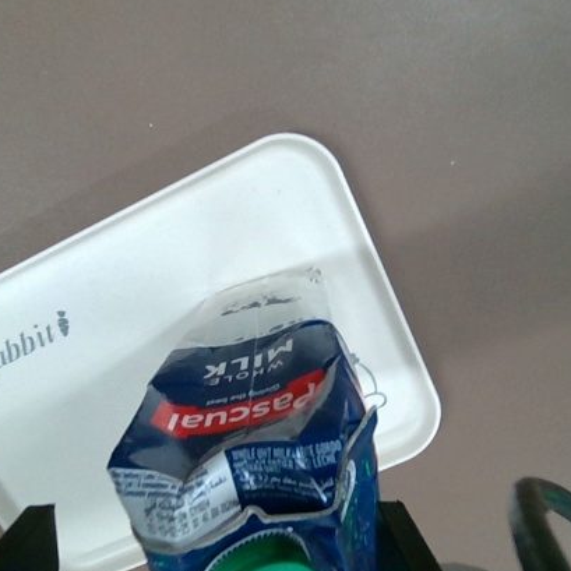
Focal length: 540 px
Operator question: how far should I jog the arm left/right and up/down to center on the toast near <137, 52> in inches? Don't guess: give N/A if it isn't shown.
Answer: N/A
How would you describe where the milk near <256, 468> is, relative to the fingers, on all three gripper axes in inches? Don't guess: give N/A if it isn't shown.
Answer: 0.5 inches right, 0.9 inches up and 0.9 inches back
